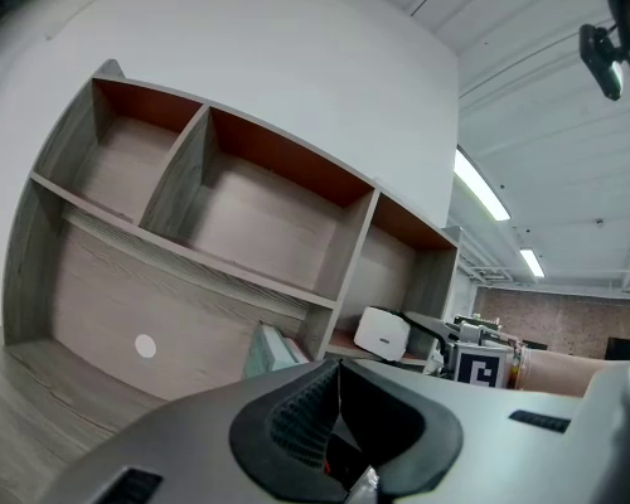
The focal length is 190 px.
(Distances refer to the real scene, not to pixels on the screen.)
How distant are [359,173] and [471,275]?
5378 mm

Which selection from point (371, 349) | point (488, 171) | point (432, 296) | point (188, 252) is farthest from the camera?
point (488, 171)

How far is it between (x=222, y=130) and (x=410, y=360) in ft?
1.80

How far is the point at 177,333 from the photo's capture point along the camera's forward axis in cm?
31.1

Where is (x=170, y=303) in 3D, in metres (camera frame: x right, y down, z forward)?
(-0.275, 0.090, 0.314)

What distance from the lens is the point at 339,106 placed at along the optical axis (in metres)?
0.45

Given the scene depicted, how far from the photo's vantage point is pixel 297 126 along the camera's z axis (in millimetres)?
417

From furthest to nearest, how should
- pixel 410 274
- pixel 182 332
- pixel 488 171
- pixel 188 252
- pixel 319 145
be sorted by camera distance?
pixel 488 171 > pixel 410 274 > pixel 319 145 > pixel 182 332 > pixel 188 252

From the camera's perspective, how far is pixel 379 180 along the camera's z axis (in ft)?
1.53

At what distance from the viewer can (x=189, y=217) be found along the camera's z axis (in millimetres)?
342

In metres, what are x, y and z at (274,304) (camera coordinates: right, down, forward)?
(-0.081, 0.101, 0.363)

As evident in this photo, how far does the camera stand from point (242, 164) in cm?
37.3

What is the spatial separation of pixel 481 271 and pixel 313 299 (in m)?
5.34

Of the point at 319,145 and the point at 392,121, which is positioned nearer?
the point at 319,145

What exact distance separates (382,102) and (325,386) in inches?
28.03

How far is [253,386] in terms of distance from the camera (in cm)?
7.2

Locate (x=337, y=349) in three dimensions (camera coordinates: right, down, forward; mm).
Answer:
(32, 151, 270)

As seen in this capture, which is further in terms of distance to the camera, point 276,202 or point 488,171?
point 488,171

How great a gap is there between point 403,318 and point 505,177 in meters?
2.53

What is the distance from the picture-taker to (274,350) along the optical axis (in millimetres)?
237

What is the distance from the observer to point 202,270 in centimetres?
33.0

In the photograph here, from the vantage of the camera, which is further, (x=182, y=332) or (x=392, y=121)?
(x=392, y=121)

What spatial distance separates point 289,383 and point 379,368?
1.94 inches
